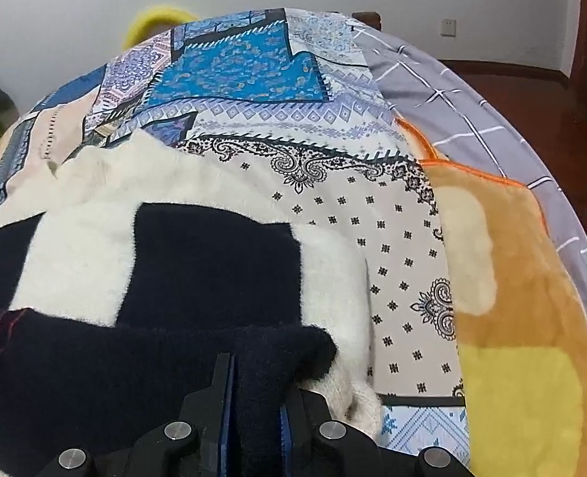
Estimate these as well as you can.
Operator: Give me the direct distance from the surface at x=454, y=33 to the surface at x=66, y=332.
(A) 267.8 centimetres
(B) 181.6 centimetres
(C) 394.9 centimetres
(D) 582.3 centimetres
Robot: B
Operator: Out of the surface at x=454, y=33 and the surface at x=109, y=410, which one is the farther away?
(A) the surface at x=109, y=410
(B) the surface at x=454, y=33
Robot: B
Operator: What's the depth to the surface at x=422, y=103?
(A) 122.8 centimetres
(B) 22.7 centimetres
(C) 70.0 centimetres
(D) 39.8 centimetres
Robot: D
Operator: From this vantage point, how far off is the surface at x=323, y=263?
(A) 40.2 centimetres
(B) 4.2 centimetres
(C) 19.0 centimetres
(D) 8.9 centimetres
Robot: C
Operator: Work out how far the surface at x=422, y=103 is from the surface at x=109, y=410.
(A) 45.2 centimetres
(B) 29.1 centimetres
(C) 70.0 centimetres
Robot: A
